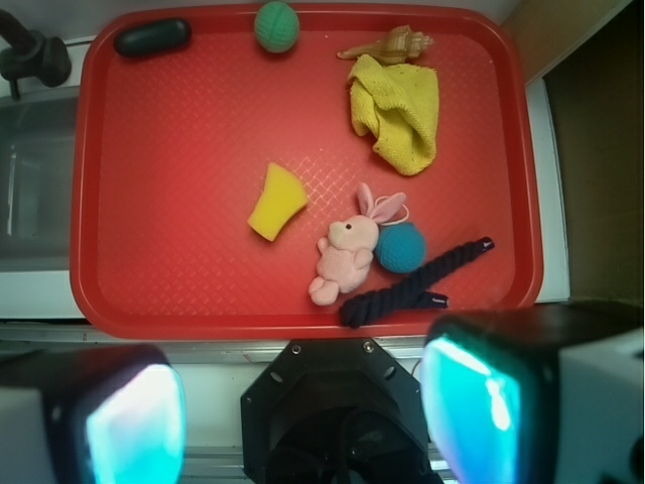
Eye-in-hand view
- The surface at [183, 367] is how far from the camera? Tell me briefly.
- Around 28.7 centimetres.
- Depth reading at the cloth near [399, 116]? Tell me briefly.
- 28.6 centimetres, roughly.
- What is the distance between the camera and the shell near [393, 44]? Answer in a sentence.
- That's 28.9 centimetres.
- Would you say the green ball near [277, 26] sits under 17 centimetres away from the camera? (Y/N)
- N.
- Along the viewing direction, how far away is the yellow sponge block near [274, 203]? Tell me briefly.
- About 28.2 centimetres.
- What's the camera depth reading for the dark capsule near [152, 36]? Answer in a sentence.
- That's 28.8 centimetres.
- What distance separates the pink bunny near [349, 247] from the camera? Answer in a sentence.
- That's 27.0 centimetres.
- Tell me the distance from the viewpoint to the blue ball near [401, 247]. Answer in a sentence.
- That's 27.0 centimetres.
